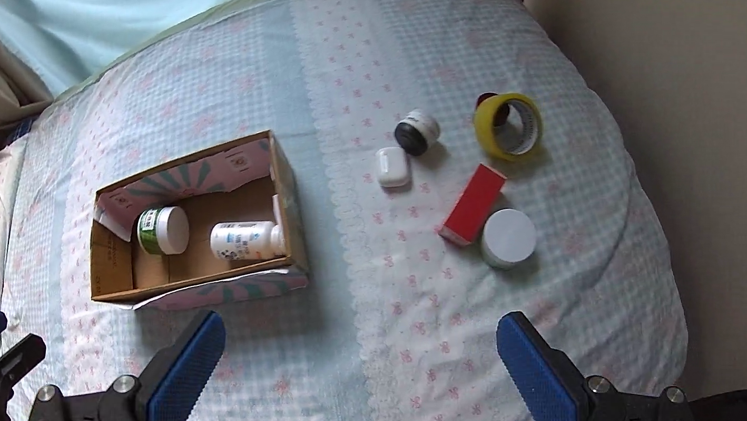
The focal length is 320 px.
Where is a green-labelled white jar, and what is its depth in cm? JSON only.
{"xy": [163, 229], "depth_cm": 38.7}
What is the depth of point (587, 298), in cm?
35.0
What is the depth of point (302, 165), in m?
0.467
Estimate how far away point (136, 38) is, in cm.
80.0
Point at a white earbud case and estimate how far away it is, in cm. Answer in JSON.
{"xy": [391, 168], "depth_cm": 43.2}
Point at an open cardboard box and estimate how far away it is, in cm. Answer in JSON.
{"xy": [110, 252], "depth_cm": 39.3}
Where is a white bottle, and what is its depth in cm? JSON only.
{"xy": [245, 239], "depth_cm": 38.8}
